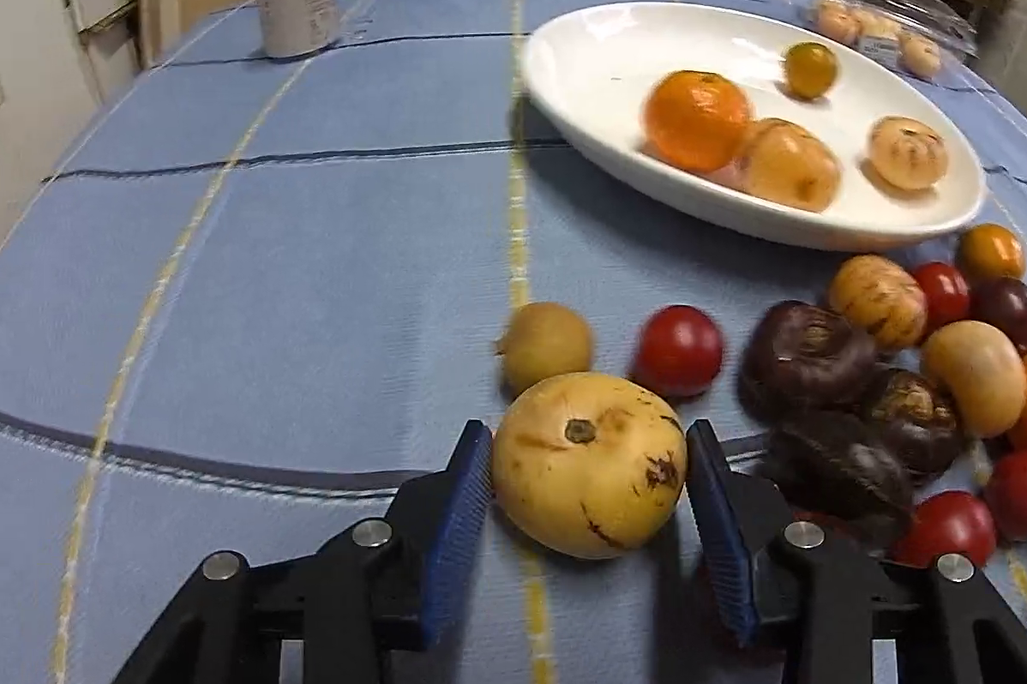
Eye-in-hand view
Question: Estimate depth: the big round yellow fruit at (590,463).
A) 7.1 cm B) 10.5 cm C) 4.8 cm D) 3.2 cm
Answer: B

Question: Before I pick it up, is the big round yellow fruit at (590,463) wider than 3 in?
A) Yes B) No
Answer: B

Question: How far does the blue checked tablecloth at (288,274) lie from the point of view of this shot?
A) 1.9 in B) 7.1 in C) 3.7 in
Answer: B

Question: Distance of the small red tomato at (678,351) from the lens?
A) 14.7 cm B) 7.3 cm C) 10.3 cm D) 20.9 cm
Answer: A

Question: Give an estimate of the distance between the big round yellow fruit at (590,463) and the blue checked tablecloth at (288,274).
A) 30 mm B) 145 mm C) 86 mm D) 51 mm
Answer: B

